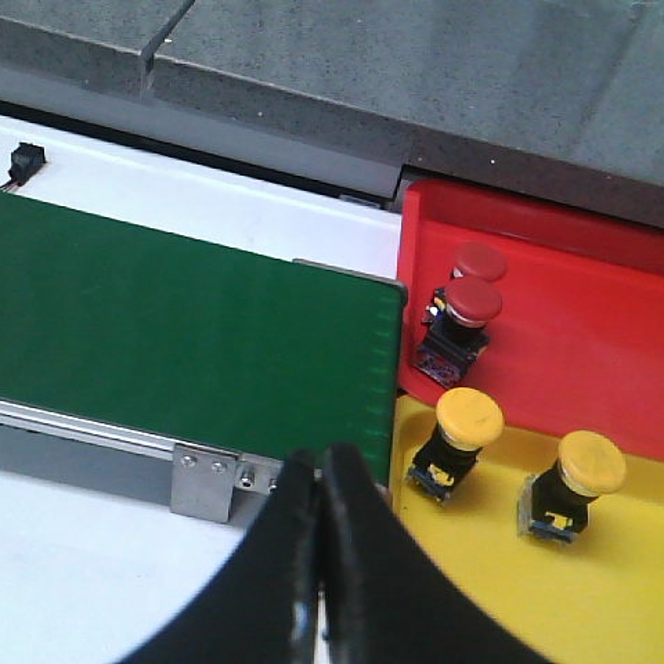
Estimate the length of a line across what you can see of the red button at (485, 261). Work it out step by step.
Real span ≈ 3.5 cm
Opposite edges: (456, 257), (506, 265)
Span in pixels = √((506 - 456)² + (265 - 257)²) = 51 px
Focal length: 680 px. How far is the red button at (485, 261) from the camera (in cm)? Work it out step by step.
Distance = focal length × real span / span in pixels = 680 × 3.5 / 51 = 46.7 cm
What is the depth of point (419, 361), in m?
0.479
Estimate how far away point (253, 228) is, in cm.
56.9
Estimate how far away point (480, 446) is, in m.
0.370
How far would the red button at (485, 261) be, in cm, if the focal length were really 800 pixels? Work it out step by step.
Distance = focal length × real span / span in pixels = 800 × 3.5 / 51 = 54.9 cm
